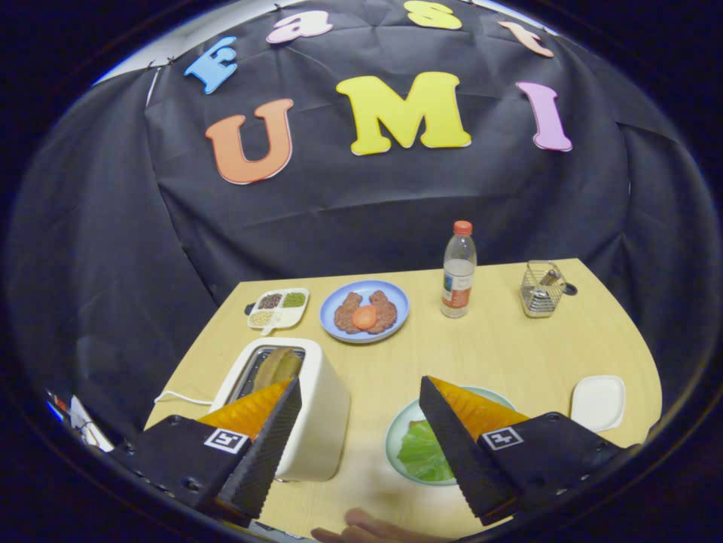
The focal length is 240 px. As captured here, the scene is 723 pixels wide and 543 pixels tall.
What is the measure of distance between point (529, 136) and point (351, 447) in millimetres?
994

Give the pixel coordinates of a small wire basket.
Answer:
(542, 291)

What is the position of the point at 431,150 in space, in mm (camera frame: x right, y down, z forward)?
(201, -403, 601)

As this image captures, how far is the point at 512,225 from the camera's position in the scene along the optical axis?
69.8 cm

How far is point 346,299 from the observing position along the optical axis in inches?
23.32

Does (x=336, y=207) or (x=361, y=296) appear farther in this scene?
(x=336, y=207)

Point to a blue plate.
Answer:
(330, 304)

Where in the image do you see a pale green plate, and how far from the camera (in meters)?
[393, 440], 0.265 meters

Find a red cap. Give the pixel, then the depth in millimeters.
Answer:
[463,228], 388 millimeters

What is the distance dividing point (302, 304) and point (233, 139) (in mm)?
648

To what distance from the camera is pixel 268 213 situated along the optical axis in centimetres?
73.4

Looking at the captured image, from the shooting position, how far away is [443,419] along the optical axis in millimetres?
97

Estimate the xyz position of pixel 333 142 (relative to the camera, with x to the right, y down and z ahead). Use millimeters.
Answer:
(-82, -430, 611)

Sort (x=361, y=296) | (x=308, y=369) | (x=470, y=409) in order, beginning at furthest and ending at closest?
1. (x=361, y=296)
2. (x=308, y=369)
3. (x=470, y=409)

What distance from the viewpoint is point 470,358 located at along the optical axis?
1.284 ft

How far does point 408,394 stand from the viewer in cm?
35.3

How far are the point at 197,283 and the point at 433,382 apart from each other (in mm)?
999

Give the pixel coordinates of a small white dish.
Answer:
(599, 403)

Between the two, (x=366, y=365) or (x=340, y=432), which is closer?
(x=340, y=432)

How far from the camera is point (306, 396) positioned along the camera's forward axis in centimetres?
22.1

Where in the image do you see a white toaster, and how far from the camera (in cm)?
(319, 421), 22.4 cm

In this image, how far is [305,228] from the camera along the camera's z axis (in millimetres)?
764

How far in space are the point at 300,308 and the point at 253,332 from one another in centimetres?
14.6
